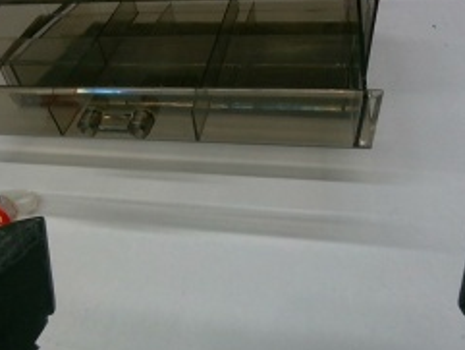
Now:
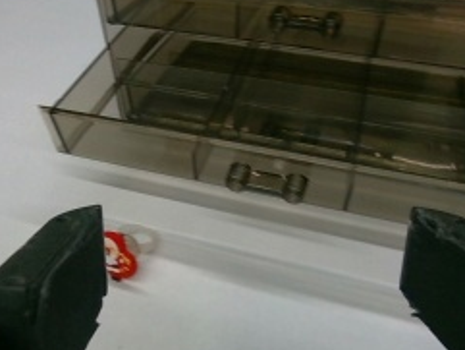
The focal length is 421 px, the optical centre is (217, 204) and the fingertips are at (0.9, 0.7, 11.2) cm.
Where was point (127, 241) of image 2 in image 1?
[0, 201]
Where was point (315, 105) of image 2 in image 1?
[176, 53]
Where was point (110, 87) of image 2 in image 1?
out of view
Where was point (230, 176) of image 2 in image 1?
[80, 121]
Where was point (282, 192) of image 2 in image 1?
[128, 128]
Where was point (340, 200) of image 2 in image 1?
[191, 132]
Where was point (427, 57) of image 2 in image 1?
out of view
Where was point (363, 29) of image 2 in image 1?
out of view
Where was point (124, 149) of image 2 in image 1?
out of view
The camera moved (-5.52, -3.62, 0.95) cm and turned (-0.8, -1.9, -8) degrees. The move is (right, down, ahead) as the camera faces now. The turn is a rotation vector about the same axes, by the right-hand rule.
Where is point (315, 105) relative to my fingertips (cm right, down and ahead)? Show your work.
Same point in image 1: (176, 53)
Lens distortion: small
Corrected for the turn = (176, 53) rotated by (0.8, 1.9, 8) degrees = (212, 43)
Parallax in x = 212 - 315 = -103 px
Pixels from centre = 212 - 217 = -5 px
Depth = (focal length * move right - pixels from centre * move ahead) / parallax = (421 * (-5.52) - (-5) * 0.95) / (-103) = (-2323.92 - (-4.75)) / (-103) = -2319.17 / (-103) = 22.5 cm
Right of the camera = (x - centre x) * depth / focal length = (315 - 217) * 22.5 / 421 = 5.2 cm
Down from the camera = (y - centre y) * depth / focal length = (105 - 204) * 22.5 / 421 = -5.3 cm
From the fingertips = (right, down, depth) - fingertips = (5.2, -5.3, 22.5) - (0.9, 0.7, 11.2) = (4.3, -6.0, 11.3) cm
If I closed now, would that point be between the fingertips? no
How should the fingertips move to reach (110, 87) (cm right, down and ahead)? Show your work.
Same point in image 1: out of view, so can't triangulate
Depth ≈ 24.9 cm
Right of the camera = (x - centre x) * depth / focal length = (110 - 217) * 24.9 / 421 = -6.3 cm
Down from the camera = (y - centre y) * depth / focal length = (87 - 204) * 24.9 / 421 = -6.9 cm
From the fingertips = (right, down, depth) - fingertips = (-6.3, -6.9, 24.9) - (0.9, 0.7, 11.2) = (-7.2, -7.6, 13.7) cm
If I closed now, would that point be between the fingertips? no
